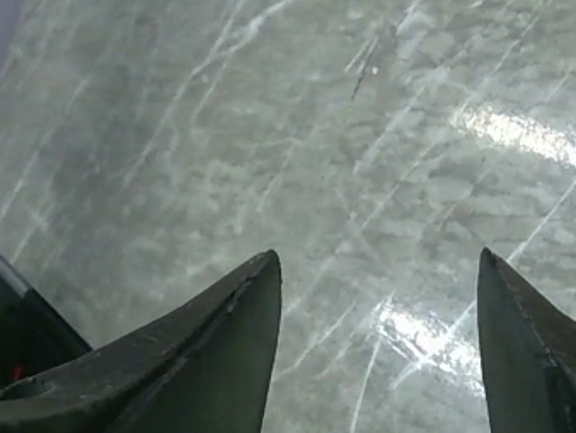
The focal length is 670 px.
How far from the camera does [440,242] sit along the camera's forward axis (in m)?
0.326

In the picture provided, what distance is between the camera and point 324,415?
0.361 metres

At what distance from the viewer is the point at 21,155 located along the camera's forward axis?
68.0 centimetres

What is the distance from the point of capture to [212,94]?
0.482 m

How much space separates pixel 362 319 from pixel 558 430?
286 millimetres

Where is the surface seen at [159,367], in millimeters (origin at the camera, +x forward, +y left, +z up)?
(89, 16, -19)

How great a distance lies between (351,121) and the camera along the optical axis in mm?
382

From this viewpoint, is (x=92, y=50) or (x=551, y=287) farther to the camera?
(x=92, y=50)

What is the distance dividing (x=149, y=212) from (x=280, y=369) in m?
0.179

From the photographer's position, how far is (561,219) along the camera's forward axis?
0.926 feet

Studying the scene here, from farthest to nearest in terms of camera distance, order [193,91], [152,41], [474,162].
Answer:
[152,41] → [193,91] → [474,162]

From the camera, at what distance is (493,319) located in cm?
11.9

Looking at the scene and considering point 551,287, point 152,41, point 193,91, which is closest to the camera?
point 551,287

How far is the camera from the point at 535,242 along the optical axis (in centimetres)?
28.9

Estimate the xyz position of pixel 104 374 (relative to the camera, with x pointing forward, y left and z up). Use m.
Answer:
(0.088, 0.022, -0.019)

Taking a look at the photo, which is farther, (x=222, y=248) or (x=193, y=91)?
(x=193, y=91)

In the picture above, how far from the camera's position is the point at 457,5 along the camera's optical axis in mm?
342

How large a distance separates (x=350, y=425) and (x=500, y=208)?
0.448 ft

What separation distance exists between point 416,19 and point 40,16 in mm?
483

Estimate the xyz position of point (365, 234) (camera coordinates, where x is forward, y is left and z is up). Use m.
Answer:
(0.361, -0.042, -0.010)

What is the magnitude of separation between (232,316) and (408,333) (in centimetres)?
23.4

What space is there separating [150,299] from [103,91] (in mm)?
202

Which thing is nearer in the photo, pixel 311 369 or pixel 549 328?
pixel 549 328
